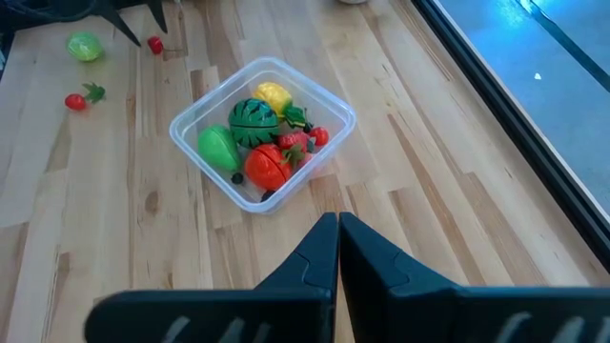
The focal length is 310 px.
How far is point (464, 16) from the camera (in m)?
1.648
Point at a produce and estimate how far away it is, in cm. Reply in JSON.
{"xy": [270, 91], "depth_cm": 38.8}
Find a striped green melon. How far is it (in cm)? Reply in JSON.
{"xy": [253, 118], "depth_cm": 36.6}
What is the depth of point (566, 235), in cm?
34.9
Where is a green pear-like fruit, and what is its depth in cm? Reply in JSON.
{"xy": [216, 143], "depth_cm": 37.5}
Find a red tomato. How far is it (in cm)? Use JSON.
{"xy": [74, 101], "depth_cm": 45.2}
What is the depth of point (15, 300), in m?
0.344
